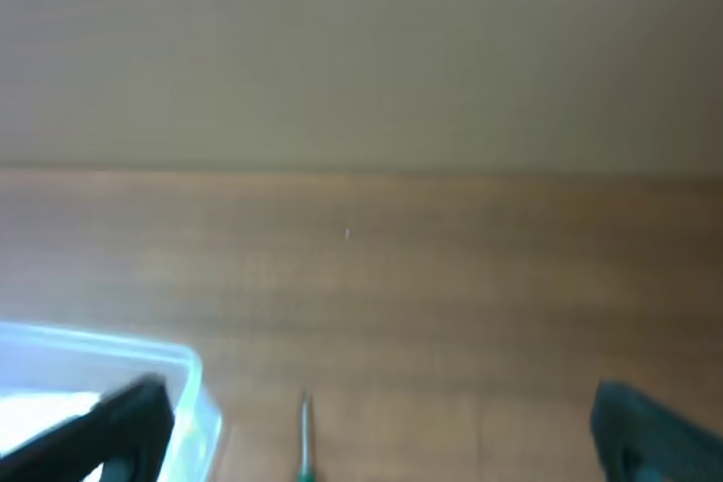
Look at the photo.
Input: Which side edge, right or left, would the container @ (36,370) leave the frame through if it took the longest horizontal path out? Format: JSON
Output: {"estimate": "right"}
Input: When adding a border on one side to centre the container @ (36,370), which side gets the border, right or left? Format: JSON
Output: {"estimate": "left"}
